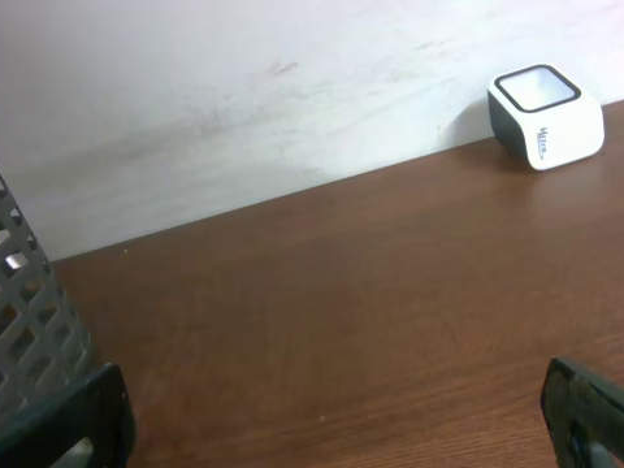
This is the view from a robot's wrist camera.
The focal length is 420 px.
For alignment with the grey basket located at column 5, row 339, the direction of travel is left.
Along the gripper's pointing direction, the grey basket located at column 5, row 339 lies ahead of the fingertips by 14.8 cm.
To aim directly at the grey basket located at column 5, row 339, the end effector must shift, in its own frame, down.
